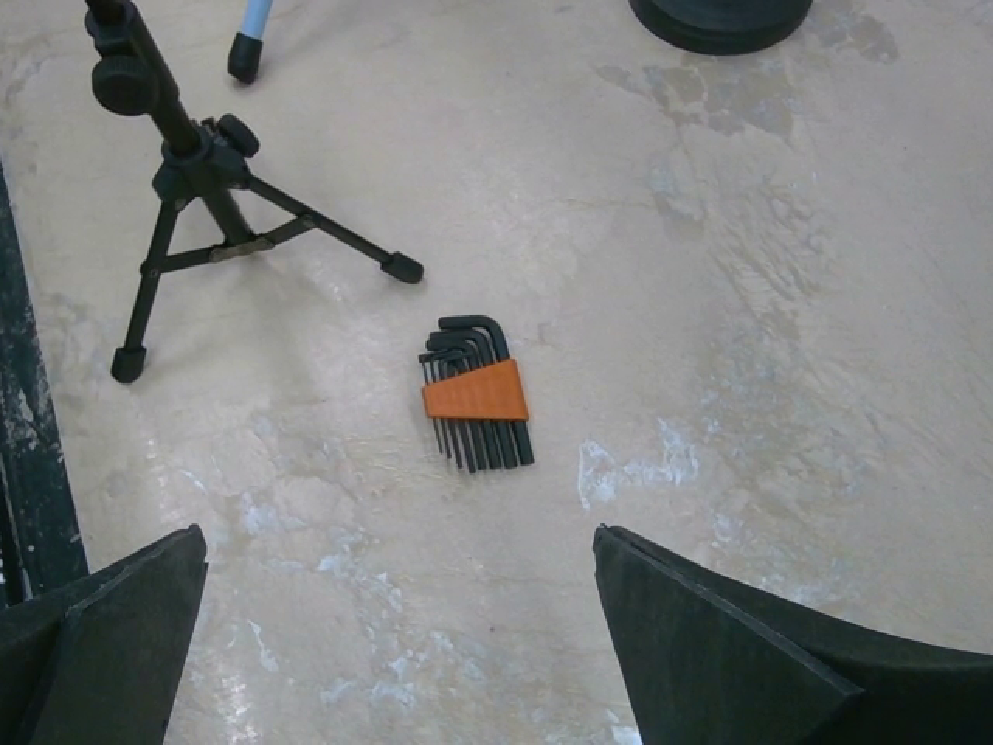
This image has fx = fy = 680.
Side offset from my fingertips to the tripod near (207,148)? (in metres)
For the tripod near (207,148): 0.084 m to the left.
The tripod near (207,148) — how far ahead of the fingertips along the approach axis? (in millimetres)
That'd be 203 mm.
